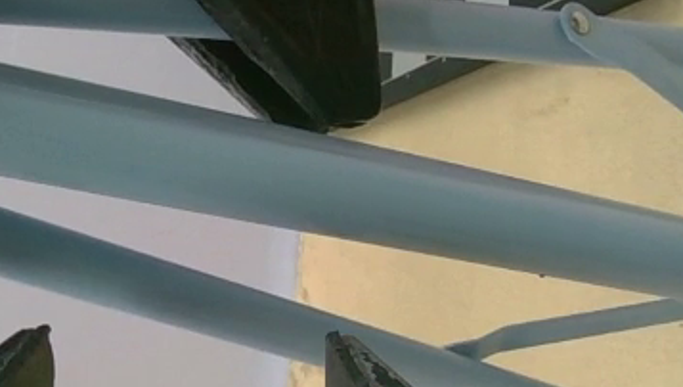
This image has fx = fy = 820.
What distance is the point at (x=429, y=2) from the camera at?
=> approximately 0.192 m
What's the z-distance of the point at (x=88, y=104) from the camera?
=> approximately 0.119 m
Estimate depth: the point at (x=618, y=221).
=> approximately 0.149 m
